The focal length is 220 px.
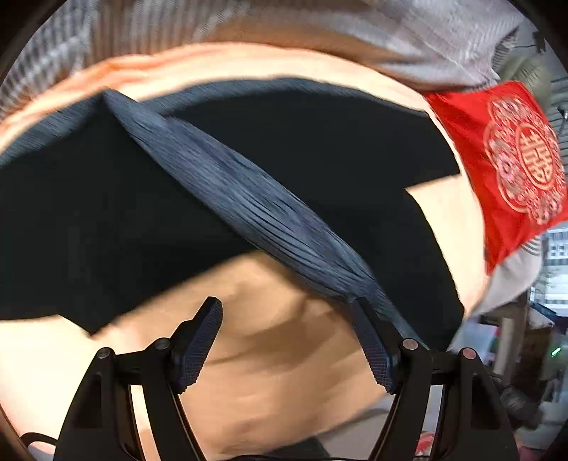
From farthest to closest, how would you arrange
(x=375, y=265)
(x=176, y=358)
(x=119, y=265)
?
(x=375, y=265) → (x=119, y=265) → (x=176, y=358)

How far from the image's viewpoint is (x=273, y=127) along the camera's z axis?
177 millimetres

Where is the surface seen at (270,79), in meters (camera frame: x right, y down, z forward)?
(-0.016, -0.176, 0.189)

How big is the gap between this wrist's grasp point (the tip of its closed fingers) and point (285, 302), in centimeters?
3.8

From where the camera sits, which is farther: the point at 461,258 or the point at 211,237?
the point at 461,258

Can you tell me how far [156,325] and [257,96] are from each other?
0.718ft

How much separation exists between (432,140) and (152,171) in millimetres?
390

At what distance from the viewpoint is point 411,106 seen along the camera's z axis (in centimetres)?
27.9

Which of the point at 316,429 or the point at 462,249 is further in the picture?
the point at 462,249

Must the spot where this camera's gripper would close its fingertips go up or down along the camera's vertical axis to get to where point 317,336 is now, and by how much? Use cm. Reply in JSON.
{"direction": "down", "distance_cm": 4.4}

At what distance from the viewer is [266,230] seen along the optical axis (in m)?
0.149

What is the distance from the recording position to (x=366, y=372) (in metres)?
0.184

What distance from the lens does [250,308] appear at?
0.515 ft

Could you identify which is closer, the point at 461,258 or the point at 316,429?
the point at 316,429

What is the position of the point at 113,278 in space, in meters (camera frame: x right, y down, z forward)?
(-0.121, 0.025, 0.118)

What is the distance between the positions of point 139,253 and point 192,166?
72 mm

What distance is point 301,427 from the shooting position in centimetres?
15.4

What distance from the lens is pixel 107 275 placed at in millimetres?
116

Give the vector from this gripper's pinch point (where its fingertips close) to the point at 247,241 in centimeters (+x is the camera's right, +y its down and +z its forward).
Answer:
(-2.7, -3.6, 2.7)

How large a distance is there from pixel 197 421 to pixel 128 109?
0.272 meters

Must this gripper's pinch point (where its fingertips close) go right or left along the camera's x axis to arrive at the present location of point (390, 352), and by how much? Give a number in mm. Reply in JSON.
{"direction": "right", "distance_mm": 39}

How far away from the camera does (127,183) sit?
13.0cm

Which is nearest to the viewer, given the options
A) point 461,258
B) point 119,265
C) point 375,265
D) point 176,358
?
point 176,358

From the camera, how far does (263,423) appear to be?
0.142m

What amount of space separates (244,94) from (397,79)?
12.07 inches

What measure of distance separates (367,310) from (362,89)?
28.3 centimetres

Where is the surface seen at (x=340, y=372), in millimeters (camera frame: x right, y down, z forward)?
(51, 121, 174)
